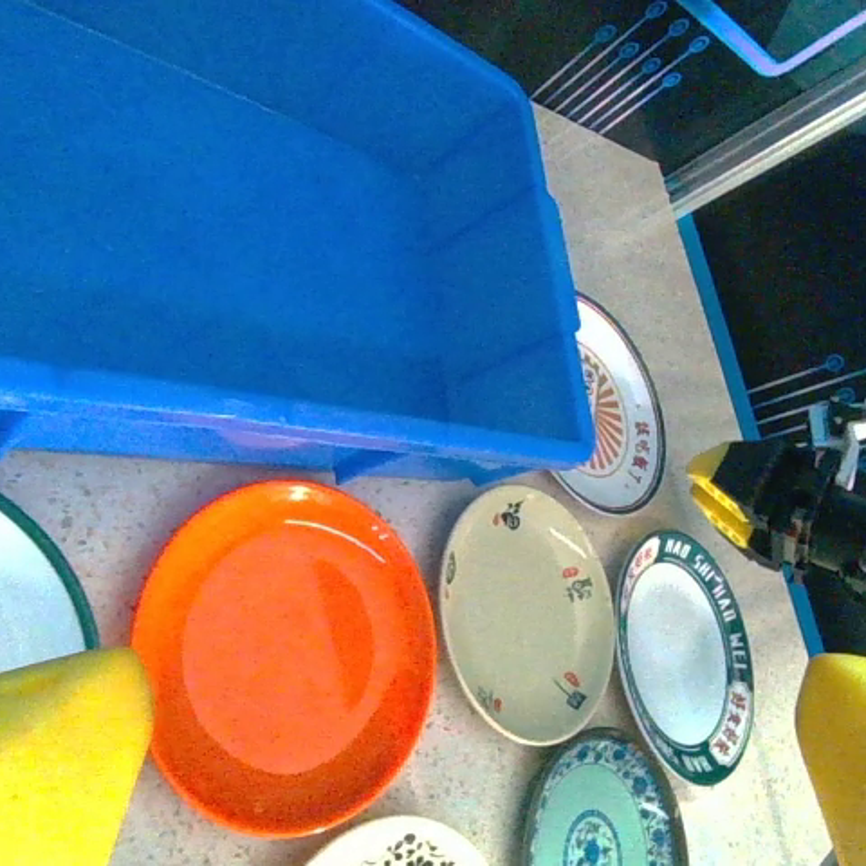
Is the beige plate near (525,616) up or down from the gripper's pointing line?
To aim directly at the beige plate near (525,616), the end effector must shift, in its own frame, down.

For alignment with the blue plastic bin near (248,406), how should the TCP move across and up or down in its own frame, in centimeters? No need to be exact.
It's 8 cm left and 3 cm down in the gripper's frame.

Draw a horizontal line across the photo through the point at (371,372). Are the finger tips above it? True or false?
False.

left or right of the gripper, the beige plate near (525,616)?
Right, that's it.

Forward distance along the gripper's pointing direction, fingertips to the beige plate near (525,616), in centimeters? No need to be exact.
About 27 cm, forward only.

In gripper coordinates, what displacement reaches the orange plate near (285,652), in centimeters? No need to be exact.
Using the gripper's own axes, the move from the fingertips to the orange plate near (285,652) is 8 cm left, 16 cm down and 17 cm forward.

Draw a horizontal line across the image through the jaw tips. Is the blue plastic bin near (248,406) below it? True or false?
False.

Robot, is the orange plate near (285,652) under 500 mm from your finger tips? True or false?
true

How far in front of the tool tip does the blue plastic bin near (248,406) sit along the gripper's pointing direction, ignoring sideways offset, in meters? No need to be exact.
About 0.14 m along the axis.

